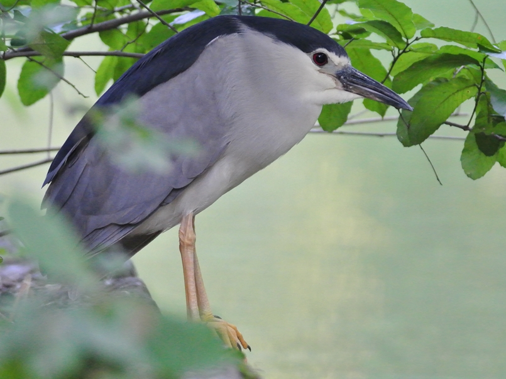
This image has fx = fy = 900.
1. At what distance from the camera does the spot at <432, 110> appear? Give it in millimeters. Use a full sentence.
From the lens, the spot at <432, 110> is about 853 millimetres away.
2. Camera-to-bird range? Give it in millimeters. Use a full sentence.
The distance from the camera to the bird is 839 millimetres.
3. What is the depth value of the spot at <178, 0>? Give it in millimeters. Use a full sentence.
The distance between the lens and the spot at <178, 0> is 852 millimetres.
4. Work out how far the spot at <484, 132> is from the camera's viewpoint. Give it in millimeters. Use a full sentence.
The range from the camera to the spot at <484, 132> is 848 millimetres.
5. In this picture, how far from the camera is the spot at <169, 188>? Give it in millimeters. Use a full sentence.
In camera coordinates, the spot at <169, 188> has a depth of 845 millimetres.
